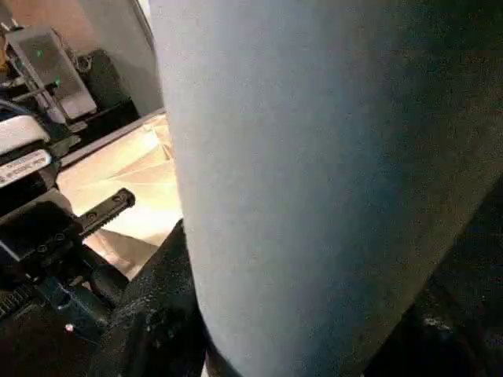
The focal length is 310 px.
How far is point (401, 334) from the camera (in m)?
0.072
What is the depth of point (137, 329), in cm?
6.6
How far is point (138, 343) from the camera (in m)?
0.064
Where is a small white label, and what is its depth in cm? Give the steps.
Position in the image: (22, 163)
Opposite edges: (19, 158), (27, 175)
Size in pixels = sqrt((27 - 19)^2 + (175 - 158)^2) = 19 px
True size: about 1.1 cm
Distance = focal length * true size / size in pixels = 310 * 1.1 / 19 = 17.9 cm
